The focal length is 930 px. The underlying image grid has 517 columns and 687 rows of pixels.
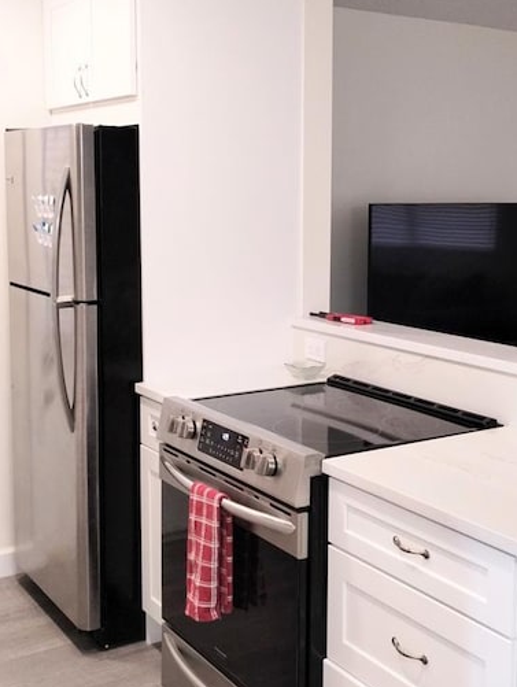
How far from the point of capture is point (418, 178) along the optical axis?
462 cm

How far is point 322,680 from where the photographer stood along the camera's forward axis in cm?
231

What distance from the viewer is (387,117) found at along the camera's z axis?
4.47m

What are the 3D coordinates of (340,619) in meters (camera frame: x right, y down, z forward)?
(0.20, 0.66, 2.25)

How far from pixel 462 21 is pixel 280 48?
1.70m

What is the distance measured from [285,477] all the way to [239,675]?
0.61 m

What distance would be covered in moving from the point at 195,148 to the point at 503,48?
239 centimetres

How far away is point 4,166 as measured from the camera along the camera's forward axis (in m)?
3.62

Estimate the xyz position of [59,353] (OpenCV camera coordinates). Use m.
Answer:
(-0.66, 0.03, 3.17)

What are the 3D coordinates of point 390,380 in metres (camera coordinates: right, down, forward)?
(0.43, 0.12, 3.01)

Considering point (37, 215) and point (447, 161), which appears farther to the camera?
point (447, 161)

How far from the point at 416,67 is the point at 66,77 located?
186cm

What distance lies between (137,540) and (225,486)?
849 mm

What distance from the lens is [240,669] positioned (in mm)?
2501

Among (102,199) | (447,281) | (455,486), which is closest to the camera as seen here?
(455,486)

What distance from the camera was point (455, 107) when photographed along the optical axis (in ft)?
15.3

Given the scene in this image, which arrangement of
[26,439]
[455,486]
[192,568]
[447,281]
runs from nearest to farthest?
[455,486] < [192,568] < [26,439] < [447,281]

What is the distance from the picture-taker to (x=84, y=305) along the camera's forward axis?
3.05 m

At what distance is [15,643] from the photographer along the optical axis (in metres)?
3.28

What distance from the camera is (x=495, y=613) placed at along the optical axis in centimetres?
181

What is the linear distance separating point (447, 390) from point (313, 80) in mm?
1274

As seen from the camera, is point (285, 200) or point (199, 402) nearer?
point (199, 402)

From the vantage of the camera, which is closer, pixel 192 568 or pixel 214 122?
pixel 192 568
